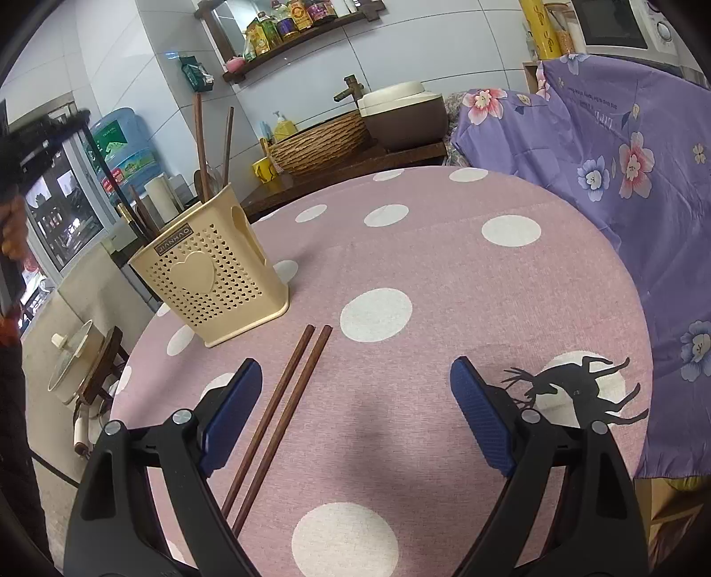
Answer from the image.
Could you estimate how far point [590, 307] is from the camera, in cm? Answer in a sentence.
The camera sees point [590, 307] at a depth of 16.1 centimetres.

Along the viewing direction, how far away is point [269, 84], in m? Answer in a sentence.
From the viewpoint of this photo, point [269, 84] is 0.944 metres away.

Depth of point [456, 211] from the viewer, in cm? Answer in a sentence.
From where the picture was taken, point [456, 211] is about 34.2 centimetres away.

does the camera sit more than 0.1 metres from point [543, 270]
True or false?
true

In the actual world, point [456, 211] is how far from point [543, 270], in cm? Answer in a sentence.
The distance separating point [456, 211] and point [543, 270] is roughly 16.1 centimetres.

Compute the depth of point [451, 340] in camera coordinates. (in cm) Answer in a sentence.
In this image, the depth of point [451, 340] is roughly 20.2 centimetres.

